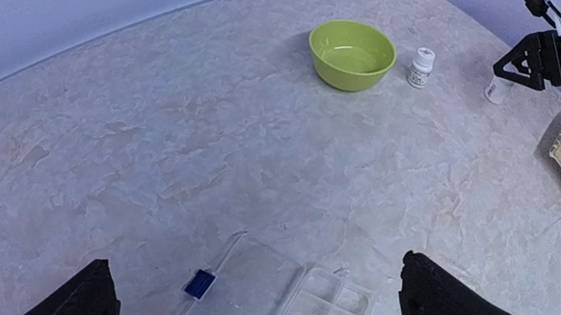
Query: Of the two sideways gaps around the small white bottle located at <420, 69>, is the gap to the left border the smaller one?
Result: No.
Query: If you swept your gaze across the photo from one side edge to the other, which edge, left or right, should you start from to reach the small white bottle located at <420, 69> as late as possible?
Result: Left.
